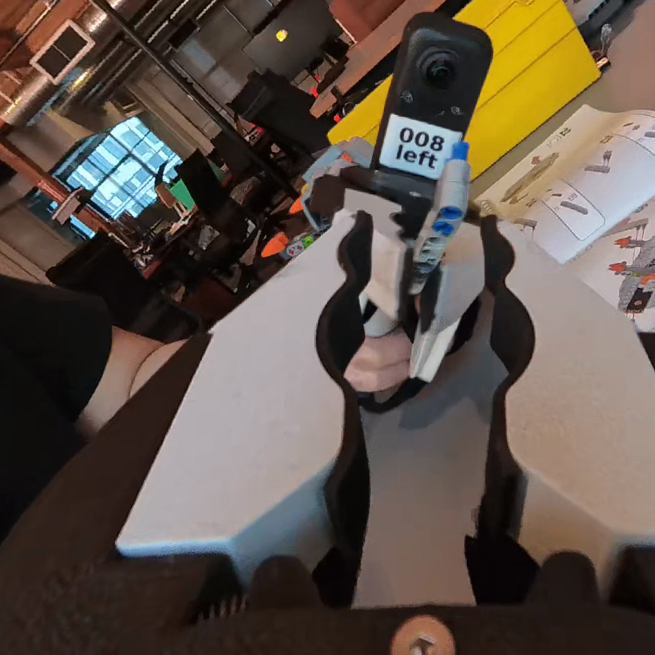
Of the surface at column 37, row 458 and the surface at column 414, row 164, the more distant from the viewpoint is the surface at column 37, row 458.
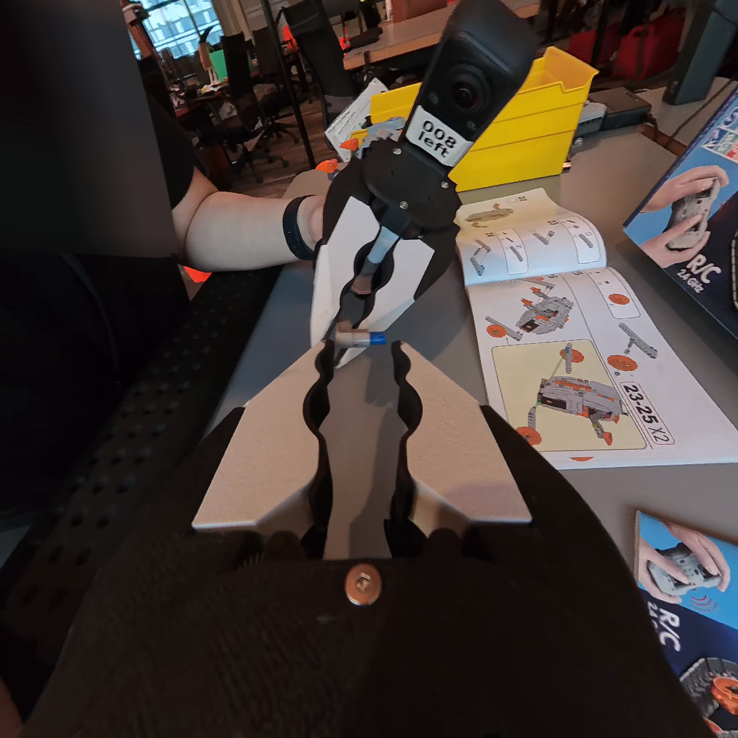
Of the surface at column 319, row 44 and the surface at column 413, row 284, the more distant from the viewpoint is the surface at column 319, row 44.
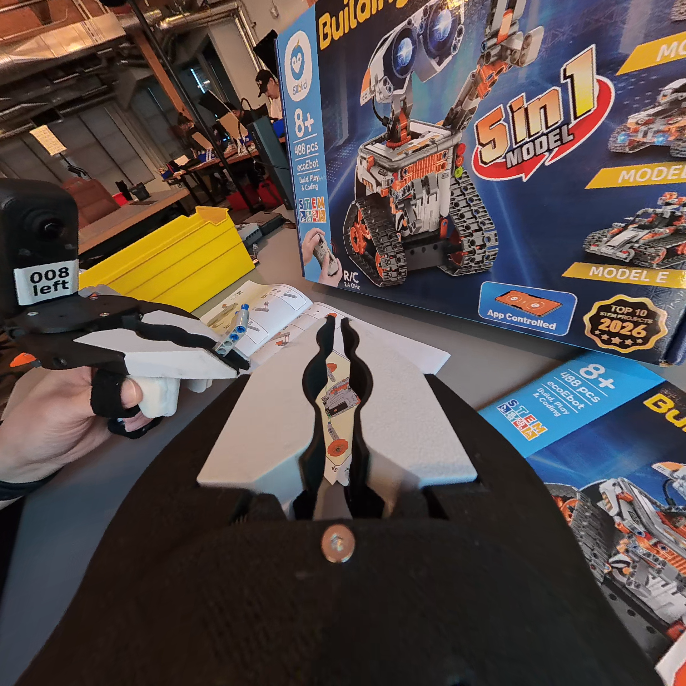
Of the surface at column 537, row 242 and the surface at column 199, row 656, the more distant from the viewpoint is the surface at column 537, row 242.
